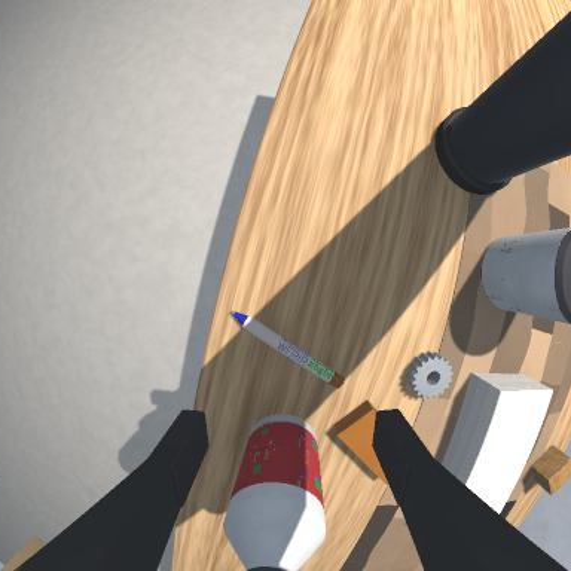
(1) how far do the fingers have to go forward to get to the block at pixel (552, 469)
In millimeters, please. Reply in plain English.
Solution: Depth-wise, along the approach, the block at pixel (552, 469) lies in front of the fingers by 128 millimetres.
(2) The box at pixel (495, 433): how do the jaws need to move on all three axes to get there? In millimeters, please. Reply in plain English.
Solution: My fingers reach the box at pixel (495, 433) once I move 187 millimetres to the right, 93 millimetres down and 110 millimetres forward.
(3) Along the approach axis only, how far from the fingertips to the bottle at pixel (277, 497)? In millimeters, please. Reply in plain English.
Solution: The remaining forward travel before the fingers are even with the bottle at pixel (277, 497) is 54 millimetres.
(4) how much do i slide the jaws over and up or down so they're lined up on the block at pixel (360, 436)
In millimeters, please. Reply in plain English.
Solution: Along its own axes, the gripper should go toward the block at pixel (360, 436) by 64 millimetres to the right and 98 millimetres down.
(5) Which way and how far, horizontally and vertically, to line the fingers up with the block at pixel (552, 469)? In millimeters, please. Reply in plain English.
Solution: The alignment correction needed for the block at pixel (552, 469) in the gripper frame is 336 millimetres to the right and 195 millimetres down.
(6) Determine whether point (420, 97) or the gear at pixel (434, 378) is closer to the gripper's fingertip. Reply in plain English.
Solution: Of the gear at pixel (434, 378) and point (420, 97), the fingertips are closer to the gear at pixel (434, 378).
